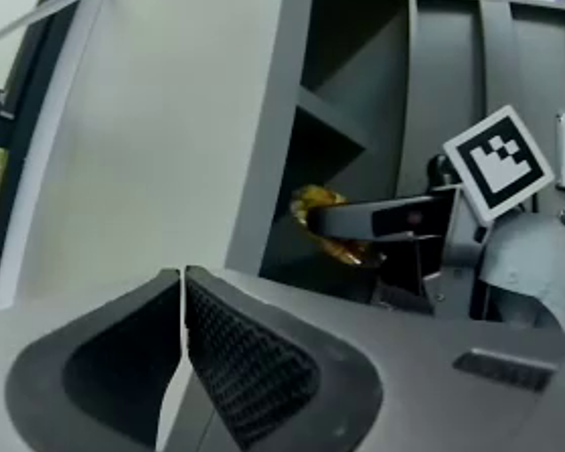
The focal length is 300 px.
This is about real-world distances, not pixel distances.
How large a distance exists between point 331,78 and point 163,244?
0.39m

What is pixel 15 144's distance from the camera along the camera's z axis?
49.5 cm

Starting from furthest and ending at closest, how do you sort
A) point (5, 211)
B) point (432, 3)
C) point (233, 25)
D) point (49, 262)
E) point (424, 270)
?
point (5, 211) > point (432, 3) > point (49, 262) > point (424, 270) > point (233, 25)

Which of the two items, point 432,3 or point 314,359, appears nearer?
point 314,359

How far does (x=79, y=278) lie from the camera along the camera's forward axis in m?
0.25

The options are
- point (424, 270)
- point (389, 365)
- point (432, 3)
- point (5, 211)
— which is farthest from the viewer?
point (5, 211)

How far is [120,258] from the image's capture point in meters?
0.21

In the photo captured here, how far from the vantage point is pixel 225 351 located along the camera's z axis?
0.315 ft

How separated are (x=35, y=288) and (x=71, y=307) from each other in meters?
0.37

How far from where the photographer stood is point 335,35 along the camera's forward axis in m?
0.44

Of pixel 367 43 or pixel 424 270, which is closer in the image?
pixel 424 270

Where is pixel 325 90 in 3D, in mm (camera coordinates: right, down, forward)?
(74, -202, 456)

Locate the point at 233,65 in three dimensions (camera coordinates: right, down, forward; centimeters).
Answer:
(-2.5, -9.3, 16.3)

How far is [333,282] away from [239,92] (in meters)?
0.33

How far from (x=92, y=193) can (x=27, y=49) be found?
0.56 m

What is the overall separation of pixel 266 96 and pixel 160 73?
0.386 feet

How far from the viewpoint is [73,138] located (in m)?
0.32

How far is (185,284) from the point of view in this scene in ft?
0.37

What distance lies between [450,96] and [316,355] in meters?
0.41

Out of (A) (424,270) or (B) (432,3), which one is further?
(B) (432,3)

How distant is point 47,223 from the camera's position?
0.34 metres

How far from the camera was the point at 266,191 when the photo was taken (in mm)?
168

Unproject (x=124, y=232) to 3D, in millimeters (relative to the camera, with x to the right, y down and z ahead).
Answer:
(-116, 10, 215)
